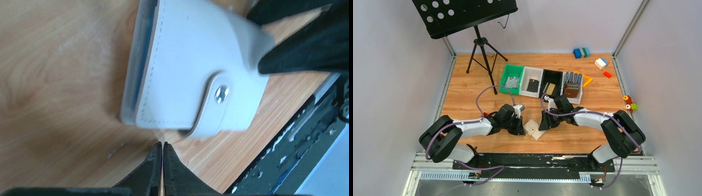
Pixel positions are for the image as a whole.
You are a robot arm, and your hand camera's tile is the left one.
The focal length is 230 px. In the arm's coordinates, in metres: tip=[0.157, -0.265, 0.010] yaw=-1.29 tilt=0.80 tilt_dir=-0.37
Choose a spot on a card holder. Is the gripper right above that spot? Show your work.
Card holder: pixel (189, 62)
Going straight down, the gripper lands at: (158, 145)
Gap right in the picture ≈ 0.003 m
Gap up in the picture ≈ 0.056 m
Picture right, in the arm's axes = (cos(yaw), sin(yaw)) = (cos(-1.29), sin(-1.29)) = (0.277, -0.961)
Picture up, in the arm's axes = (-sin(yaw), cos(yaw)) = (0.961, 0.277)
Move = gap right × picture right + gap up × picture up = 0.003 × (0.277, -0.961) + 0.056 × (0.961, 0.277) = (0.055, 0.013) m
New position = tip + move = (0.157, -0.265) + (0.055, 0.013) = (0.212, -0.252) m
Length of the move = √(0.055² + 0.013²) = 0.057 m
Lined up (within 0.02 m)? 0.057 ≥ 0.02, so no
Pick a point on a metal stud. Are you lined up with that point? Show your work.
Metal stud: pixel (221, 94)
Going straight down, the gripper lands at: (158, 145)
Gap right in the picture ≈ 0.028 m
Gap up in the picture ≈ 0.037 m
Picture right, in the arm's axes = (cos(yaw), sin(yaw)) = (cos(-1.29), sin(-1.29)) = (0.277, -0.961)
Picture up, in the arm's axes = (-sin(yaw), cos(yaw)) = (0.961, 0.277)
Move = gap right × picture right + gap up × picture up = 0.028 × (0.277, -0.961) + 0.037 × (0.961, 0.277) = (0.043, -0.017) m
New position = tip + move = (0.157, -0.265) + (0.043, -0.017) = (0.200, -0.282) m
Length of the move = √(0.043² + (-0.017)²) = 0.046 m
Lined up (within 0.02 m)? 0.046 ≥ 0.02, so no
